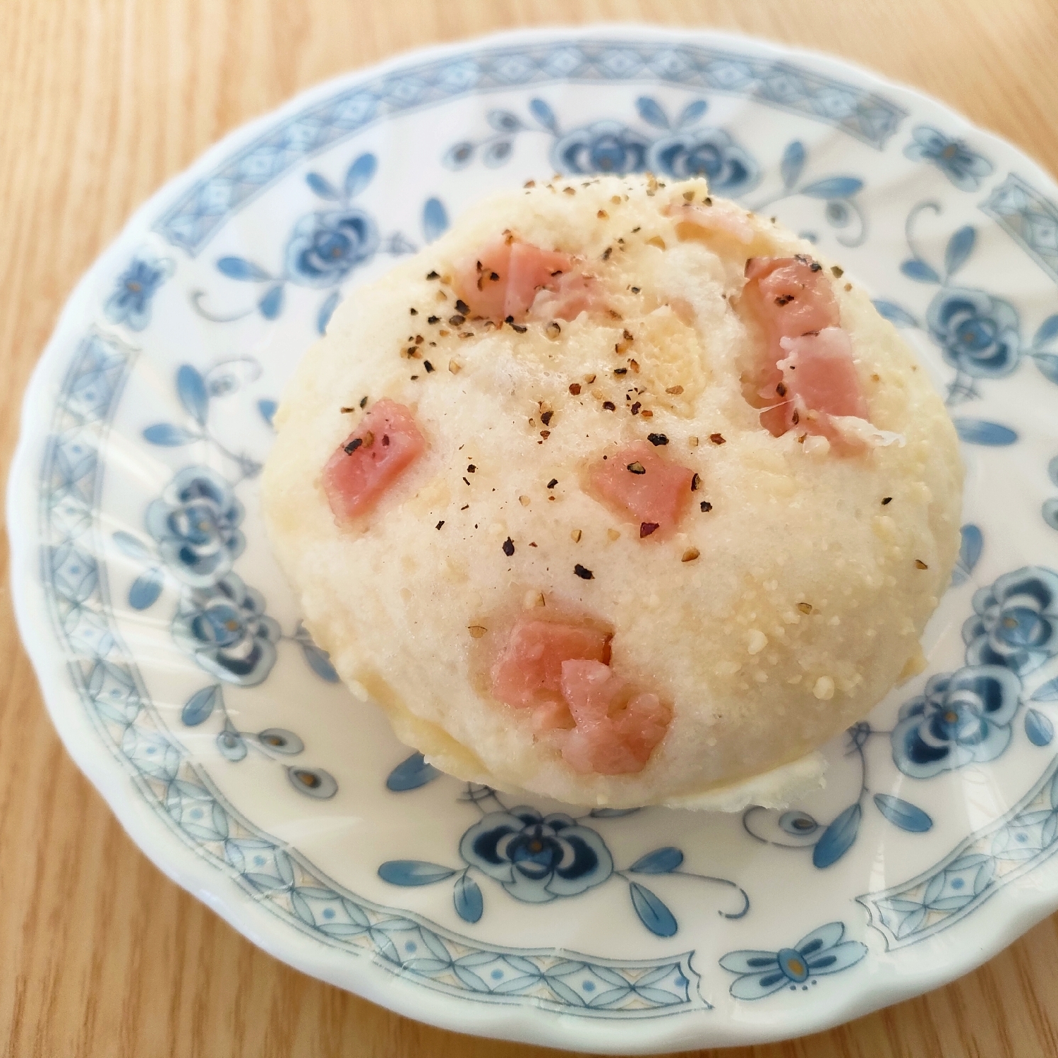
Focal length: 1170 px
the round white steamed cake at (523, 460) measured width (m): 0.091
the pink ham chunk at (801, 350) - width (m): 0.013
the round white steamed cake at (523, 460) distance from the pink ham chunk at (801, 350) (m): 0.041
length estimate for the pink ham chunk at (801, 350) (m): 0.027
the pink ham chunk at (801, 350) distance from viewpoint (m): 0.159
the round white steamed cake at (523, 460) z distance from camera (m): 0.154
